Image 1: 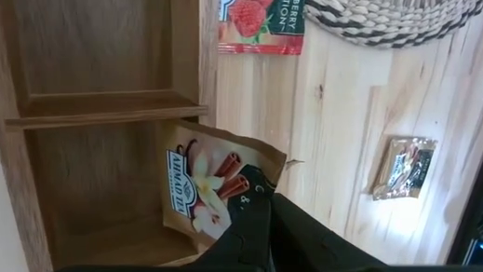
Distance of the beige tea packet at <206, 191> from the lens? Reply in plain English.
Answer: The range from the camera to the beige tea packet at <206, 191> is 12.4 centimeters.
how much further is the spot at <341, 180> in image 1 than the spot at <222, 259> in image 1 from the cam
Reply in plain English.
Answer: Along the depth axis, the spot at <341, 180> in image 1 lies beyond the spot at <222, 259> in image 1 by 20.5 centimeters.
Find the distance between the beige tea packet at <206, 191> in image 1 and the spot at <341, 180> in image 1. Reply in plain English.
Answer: Measured point to point, the beige tea packet at <206, 191> in image 1 and the spot at <341, 180> in image 1 are 17.5 centimeters apart.
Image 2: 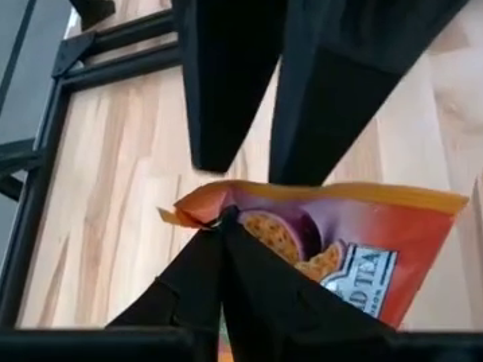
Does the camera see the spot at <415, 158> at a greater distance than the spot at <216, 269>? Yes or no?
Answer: yes
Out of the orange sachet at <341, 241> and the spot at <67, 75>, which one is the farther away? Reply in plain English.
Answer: Of the orange sachet at <341, 241> and the spot at <67, 75>, the one with the larger depth is the spot at <67, 75>.
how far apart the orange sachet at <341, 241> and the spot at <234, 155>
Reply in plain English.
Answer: The vector from the orange sachet at <341, 241> to the spot at <234, 155> has a length of 4.2 centimeters.
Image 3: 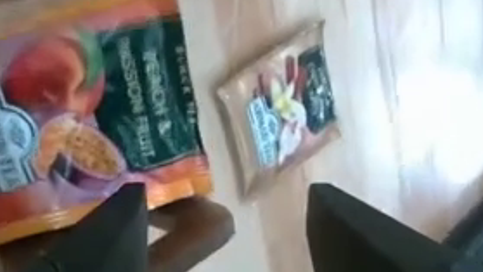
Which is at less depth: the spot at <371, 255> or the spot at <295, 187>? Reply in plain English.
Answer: Between the spot at <371, 255> and the spot at <295, 187>, the lens is nearest to the spot at <371, 255>.
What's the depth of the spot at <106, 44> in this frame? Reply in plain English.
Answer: The camera is separated from the spot at <106, 44> by 14.5 centimeters.
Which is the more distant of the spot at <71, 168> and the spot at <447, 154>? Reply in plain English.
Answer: Of the spot at <71, 168> and the spot at <447, 154>, the more distant from the viewpoint is the spot at <447, 154>.
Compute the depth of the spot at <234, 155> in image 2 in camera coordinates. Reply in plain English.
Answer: Along the camera's viewing axis, the spot at <234, 155> in image 2 is 13.3 centimeters out.
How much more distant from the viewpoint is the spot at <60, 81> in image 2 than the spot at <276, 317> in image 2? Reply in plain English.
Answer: The distance from the camera to the spot at <60, 81> in image 2 minus the distance to the spot at <276, 317> in image 2 comes out to 45.7 centimeters.
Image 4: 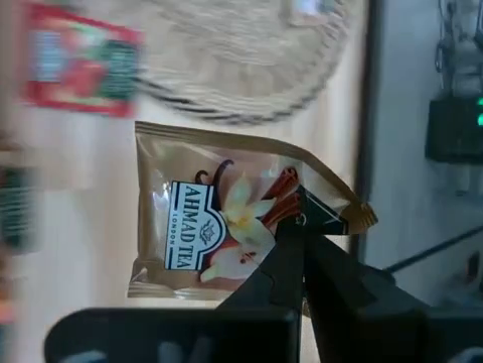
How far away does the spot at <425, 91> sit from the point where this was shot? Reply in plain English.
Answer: In camera coordinates, the spot at <425, 91> has a depth of 249.4 centimeters.
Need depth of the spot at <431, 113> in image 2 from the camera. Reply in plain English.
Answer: The camera sees the spot at <431, 113> in image 2 at a depth of 35.6 centimeters.
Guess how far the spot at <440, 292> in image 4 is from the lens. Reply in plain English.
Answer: Relative to the camera, the spot at <440, 292> in image 4 sits at a depth of 317.5 centimeters.
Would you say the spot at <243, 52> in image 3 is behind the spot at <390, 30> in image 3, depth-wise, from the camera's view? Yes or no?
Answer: no
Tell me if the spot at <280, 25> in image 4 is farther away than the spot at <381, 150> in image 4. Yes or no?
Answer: no
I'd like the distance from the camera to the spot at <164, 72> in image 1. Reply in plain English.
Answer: The spot at <164, 72> in image 1 sits 15.6 centimeters from the camera.
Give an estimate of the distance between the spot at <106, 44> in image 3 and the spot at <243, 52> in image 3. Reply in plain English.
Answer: Measured point to point, the spot at <106, 44> in image 3 and the spot at <243, 52> in image 3 are 11.0 centimeters apart.
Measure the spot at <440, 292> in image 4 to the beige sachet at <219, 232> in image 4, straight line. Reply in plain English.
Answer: Taking depth into account, the spot at <440, 292> in image 4 and the beige sachet at <219, 232> in image 4 are 385.5 centimeters apart.
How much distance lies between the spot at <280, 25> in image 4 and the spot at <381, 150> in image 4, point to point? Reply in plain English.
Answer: The 3D distance between the spot at <280, 25> in image 4 and the spot at <381, 150> in image 4 comes to 204.9 centimeters.
